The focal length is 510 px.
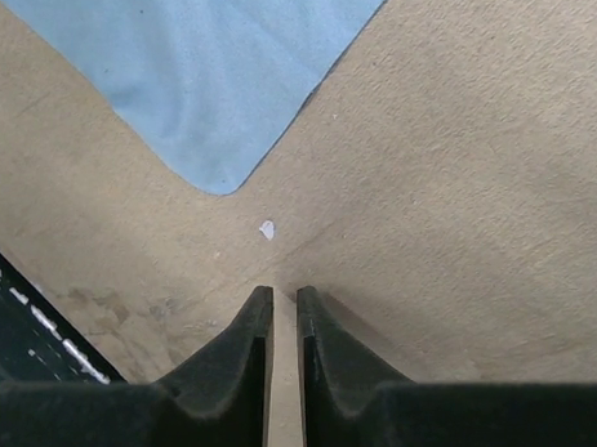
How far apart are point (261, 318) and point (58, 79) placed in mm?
115

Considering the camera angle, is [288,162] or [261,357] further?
[288,162]

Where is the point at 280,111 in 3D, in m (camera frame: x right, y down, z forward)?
(-0.005, -0.031, 0.142)

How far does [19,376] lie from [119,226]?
0.332 ft

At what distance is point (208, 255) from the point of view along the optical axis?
167 millimetres

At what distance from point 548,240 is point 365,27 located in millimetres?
70

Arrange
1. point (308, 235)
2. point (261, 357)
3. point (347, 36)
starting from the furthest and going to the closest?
1. point (308, 235)
2. point (347, 36)
3. point (261, 357)

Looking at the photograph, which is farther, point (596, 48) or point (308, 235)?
point (308, 235)

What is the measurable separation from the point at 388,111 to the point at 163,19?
0.071 metres

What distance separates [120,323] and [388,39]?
14.0 centimetres

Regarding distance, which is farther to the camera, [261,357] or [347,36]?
[347,36]

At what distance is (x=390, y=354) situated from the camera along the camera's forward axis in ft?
0.501

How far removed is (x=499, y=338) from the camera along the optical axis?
13.8 centimetres

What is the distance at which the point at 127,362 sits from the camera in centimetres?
19.8

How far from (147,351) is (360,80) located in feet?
0.419

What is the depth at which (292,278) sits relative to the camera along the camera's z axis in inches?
6.21

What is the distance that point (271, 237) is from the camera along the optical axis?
0.512 feet

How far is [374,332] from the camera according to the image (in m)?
0.152

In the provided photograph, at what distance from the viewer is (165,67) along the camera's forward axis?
0.152 meters

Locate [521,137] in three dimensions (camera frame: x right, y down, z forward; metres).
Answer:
(0.053, -0.021, 0.122)

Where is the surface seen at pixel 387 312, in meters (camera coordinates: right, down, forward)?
(0.026, 0.026, 0.149)

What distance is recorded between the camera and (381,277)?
0.147m

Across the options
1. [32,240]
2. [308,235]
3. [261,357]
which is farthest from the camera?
[32,240]
